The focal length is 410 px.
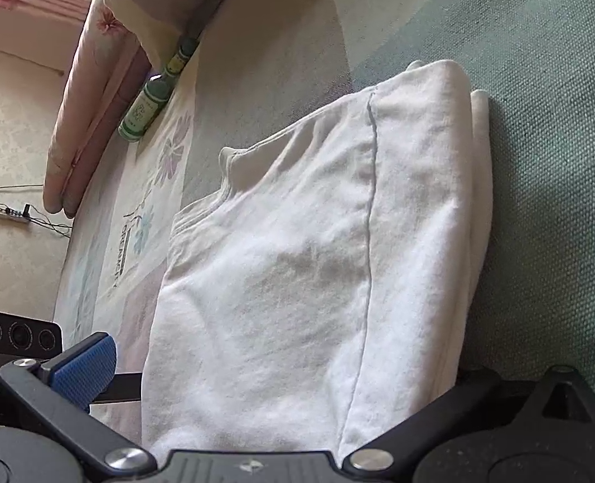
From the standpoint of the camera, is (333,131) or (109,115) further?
(109,115)

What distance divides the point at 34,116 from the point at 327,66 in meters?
2.532

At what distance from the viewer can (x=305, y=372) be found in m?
0.135

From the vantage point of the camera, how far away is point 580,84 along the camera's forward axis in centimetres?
10.4

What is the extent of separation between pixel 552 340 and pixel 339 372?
64 mm

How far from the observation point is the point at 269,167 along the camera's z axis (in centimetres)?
21.1

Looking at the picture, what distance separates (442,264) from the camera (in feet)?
0.333

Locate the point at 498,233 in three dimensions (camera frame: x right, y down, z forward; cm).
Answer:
(6.4, -0.2, 12.1)

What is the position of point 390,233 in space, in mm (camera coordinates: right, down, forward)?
(28, -2, 123)

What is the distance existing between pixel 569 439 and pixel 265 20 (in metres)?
0.390

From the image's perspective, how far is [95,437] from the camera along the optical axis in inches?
2.25

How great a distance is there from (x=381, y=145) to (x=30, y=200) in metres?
2.286

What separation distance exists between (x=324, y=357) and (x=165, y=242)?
0.310m

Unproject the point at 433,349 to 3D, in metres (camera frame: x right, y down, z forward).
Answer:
(0.033, 0.026, 0.095)

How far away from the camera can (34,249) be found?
182.6 centimetres

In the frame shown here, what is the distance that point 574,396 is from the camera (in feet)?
0.227

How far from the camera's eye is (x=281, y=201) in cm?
19.5

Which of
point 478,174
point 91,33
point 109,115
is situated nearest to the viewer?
point 478,174

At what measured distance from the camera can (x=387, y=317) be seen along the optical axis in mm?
110

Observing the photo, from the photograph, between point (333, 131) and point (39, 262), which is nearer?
point (333, 131)

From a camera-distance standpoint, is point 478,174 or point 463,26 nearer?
point 478,174

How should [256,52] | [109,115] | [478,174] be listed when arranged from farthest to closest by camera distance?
[109,115]
[256,52]
[478,174]

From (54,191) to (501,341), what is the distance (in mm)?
1558
